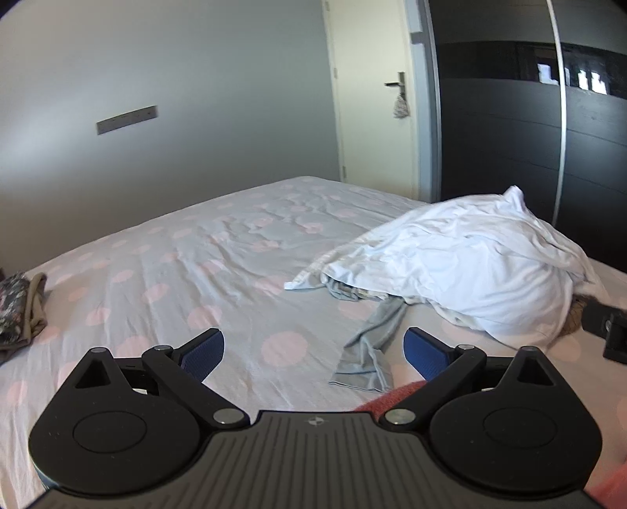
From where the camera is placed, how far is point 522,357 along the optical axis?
8.0cm

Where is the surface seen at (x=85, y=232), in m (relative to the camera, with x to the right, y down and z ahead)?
(-1.496, -0.196, 1.452)

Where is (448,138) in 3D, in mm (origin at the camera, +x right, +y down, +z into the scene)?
(827, -776, 1580)

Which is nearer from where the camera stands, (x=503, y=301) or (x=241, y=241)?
(x=503, y=301)

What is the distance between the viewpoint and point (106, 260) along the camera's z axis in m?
0.77

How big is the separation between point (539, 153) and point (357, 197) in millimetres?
1121

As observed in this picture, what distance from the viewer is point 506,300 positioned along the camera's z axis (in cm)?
36.3

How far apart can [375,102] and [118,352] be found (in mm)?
2045

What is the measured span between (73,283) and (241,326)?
63.6cm

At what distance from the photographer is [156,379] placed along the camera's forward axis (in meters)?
0.08

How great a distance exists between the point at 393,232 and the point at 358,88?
5.964 ft

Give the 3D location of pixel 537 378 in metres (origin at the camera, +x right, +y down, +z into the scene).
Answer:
(0.073, 0.039, 0.070)

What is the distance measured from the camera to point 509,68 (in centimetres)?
107.1

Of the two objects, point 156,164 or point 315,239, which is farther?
point 156,164

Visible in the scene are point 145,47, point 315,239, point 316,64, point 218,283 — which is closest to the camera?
point 218,283

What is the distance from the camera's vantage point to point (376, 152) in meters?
1.99

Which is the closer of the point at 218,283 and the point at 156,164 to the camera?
the point at 218,283

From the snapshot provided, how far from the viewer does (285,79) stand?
1.92m

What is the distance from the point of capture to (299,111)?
82.54 inches

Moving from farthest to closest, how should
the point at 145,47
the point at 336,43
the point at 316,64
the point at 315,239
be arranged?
the point at 316,64 → the point at 336,43 → the point at 145,47 → the point at 315,239

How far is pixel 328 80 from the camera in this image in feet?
6.96

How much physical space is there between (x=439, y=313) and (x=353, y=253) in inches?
8.27

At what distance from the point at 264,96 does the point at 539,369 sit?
2.27m
